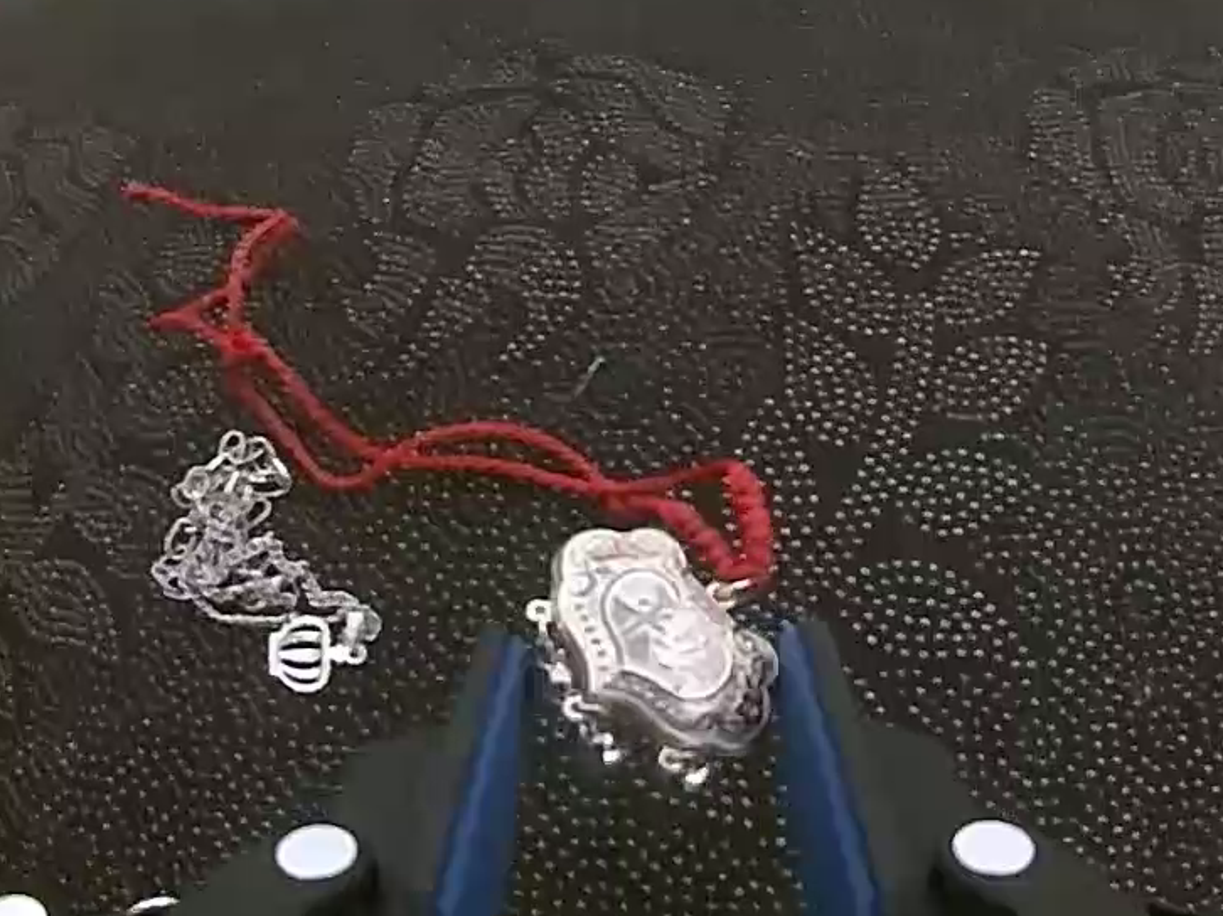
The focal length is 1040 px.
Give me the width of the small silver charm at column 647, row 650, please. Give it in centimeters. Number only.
3.1
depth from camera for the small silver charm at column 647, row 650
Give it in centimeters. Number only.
11.4
